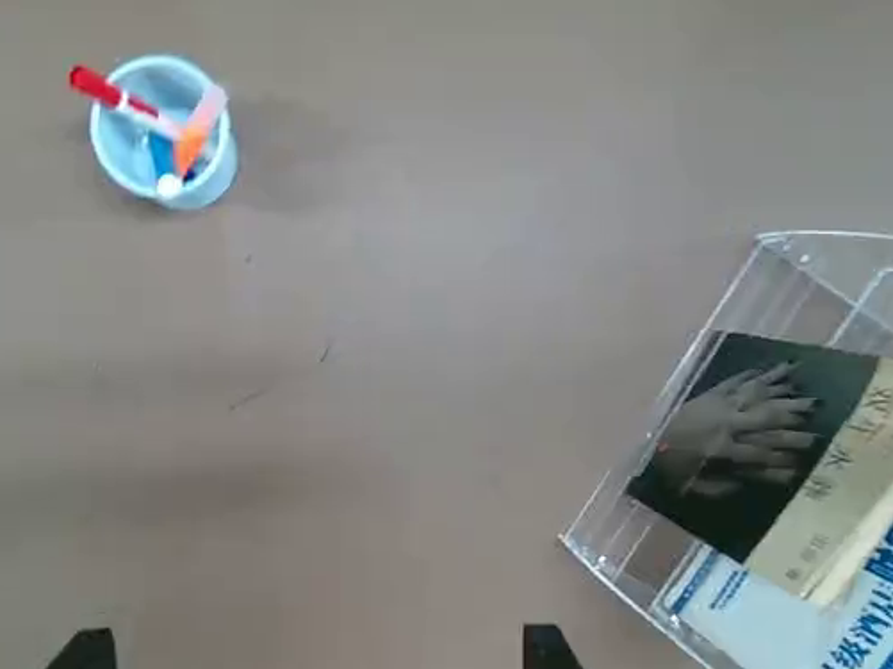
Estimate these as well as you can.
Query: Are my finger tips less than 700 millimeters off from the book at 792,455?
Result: yep
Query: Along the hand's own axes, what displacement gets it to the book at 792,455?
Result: 299 millimeters to the right; 27 millimeters down; 311 millimeters forward
